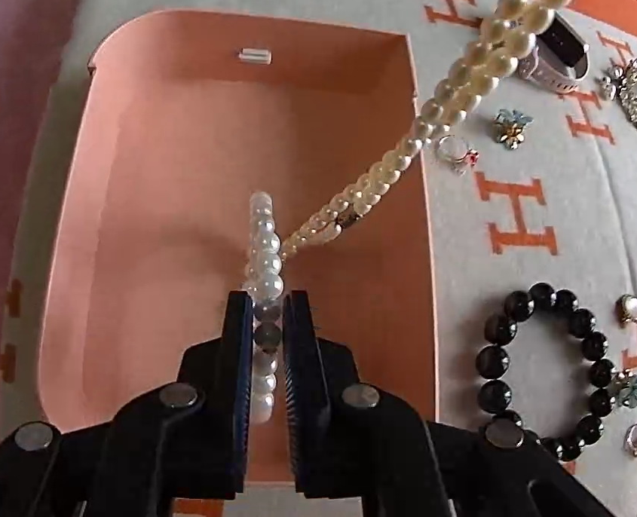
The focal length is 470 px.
> How far back from the lens is the spot at (175, 114)?
(A) 16.5 inches (B) 7.9 inches (C) 3.7 inches
B
> Less than 20 inches from the camera: is that where the spot at (625, 278) is?
(A) Yes (B) No
A
> depth of the spot at (488, 221) relative to the spot at (470, 426), how much more
(A) 1.2 inches (B) 0.8 inches
A
> in the picture how much farther away the spot at (512, 312) is than the spot at (265, 501)
(A) 1.3 inches (B) 2.5 inches
A
> Let me know the depth of the spot at (26, 368).
(A) 11.4 inches (B) 6.3 inches
B
> Estimate, in the real 3D scene, the distance from the spot at (625, 278) to the spot at (512, 312).
(A) 7.4 inches (B) 4.0 inches
B
